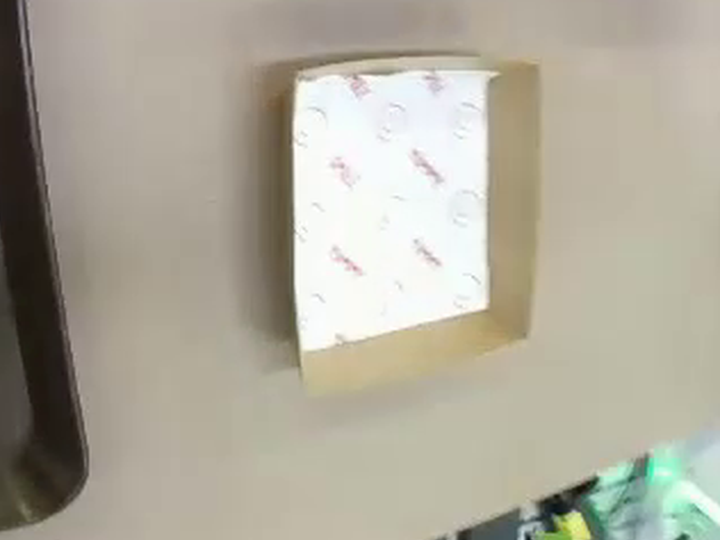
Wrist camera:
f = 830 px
[request] depth from camera for the surface at (671, 279)
I need it in mm.
[reply] 515
[request] depth from camera for the surface at (680, 429)
I need it in mm.
[reply] 568
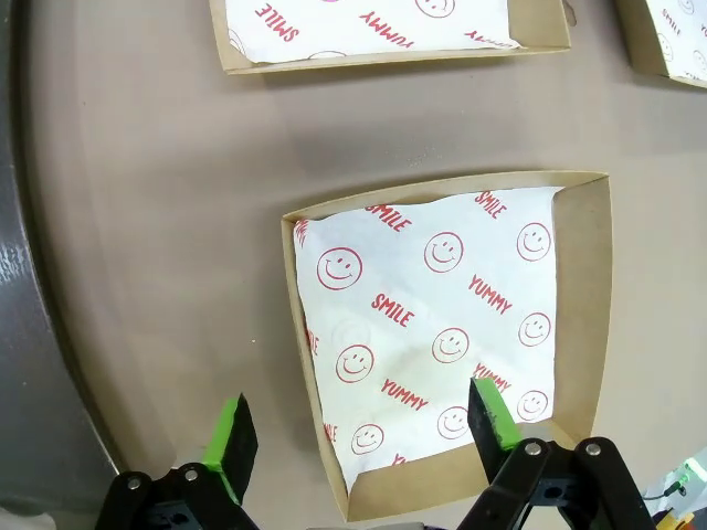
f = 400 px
[request] depth from camera for the surface at (51, 114)
I need it in mm.
[reply] 132
[request] depth from camera for the surface at (213, 282)
I need it in mm.
[reply] 160
